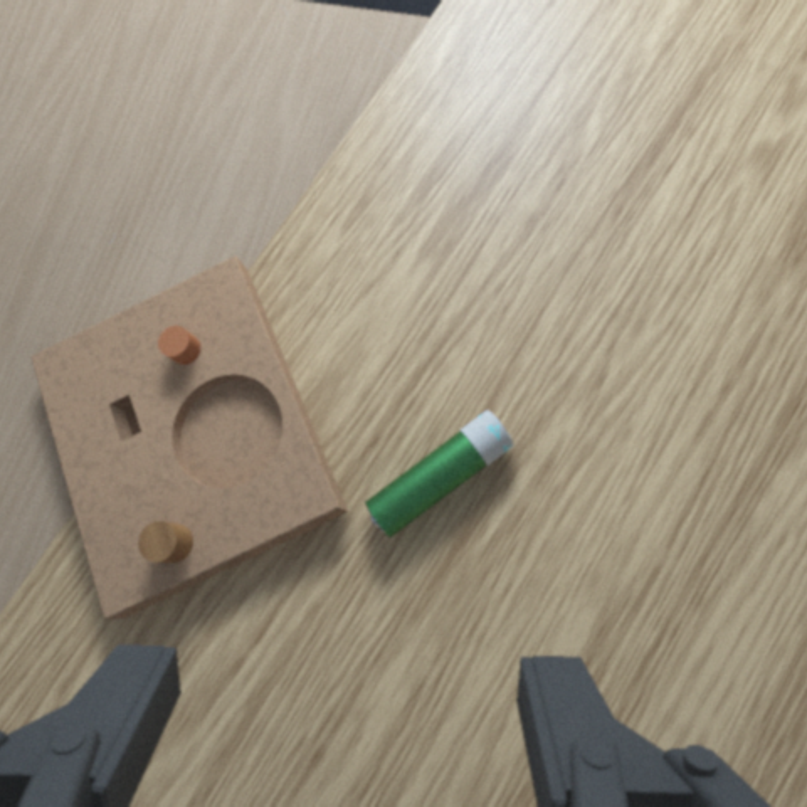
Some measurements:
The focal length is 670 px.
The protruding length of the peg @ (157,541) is 0.5 inches.
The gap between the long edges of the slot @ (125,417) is 0.3 inches.
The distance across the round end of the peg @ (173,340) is 0.4 inches.
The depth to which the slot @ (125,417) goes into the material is 0.4 inches.
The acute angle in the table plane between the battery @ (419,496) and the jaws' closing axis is 37°.
